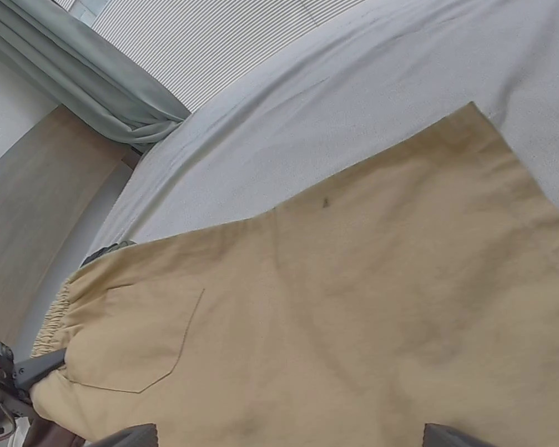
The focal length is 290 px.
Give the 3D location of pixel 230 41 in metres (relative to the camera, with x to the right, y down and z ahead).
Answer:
(-0.200, -0.753, 1.116)

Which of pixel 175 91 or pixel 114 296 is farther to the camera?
pixel 175 91

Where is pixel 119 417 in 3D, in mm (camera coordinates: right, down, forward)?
(-115, 129, 155)

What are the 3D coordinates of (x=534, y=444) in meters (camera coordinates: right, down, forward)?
(0.096, 0.076, 0.062)

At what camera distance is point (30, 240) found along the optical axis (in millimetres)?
817

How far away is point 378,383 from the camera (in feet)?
0.37

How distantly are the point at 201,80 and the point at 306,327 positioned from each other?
1.33m

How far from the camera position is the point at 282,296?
186mm

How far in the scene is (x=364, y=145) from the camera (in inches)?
10.85

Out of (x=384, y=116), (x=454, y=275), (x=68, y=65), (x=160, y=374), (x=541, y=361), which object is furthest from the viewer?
(x=68, y=65)

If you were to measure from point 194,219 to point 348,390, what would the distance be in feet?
1.17

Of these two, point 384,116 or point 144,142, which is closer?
point 384,116

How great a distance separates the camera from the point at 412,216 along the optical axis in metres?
0.17

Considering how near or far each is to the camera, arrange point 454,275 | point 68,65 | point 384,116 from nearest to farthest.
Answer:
point 454,275
point 384,116
point 68,65

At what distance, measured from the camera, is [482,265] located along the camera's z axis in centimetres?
12.2

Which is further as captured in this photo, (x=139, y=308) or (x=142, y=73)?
(x=142, y=73)

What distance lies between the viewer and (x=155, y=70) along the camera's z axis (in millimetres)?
1188

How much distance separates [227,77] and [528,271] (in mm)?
1337

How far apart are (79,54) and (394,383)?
4.804ft

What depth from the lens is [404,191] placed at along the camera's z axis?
19.0 centimetres

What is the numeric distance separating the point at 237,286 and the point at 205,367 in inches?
2.59

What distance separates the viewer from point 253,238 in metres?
0.25

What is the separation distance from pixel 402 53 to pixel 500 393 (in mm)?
431
